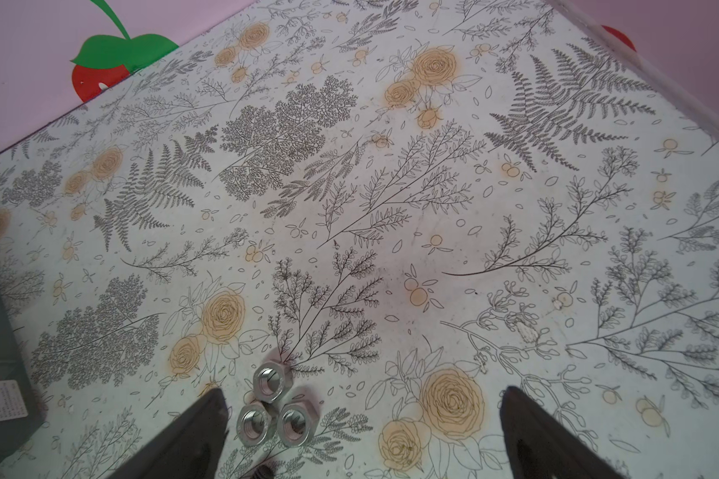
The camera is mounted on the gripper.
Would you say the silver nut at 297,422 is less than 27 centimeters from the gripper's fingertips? Yes.
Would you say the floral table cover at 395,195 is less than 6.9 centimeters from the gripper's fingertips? No.
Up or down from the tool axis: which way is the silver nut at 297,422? Down.
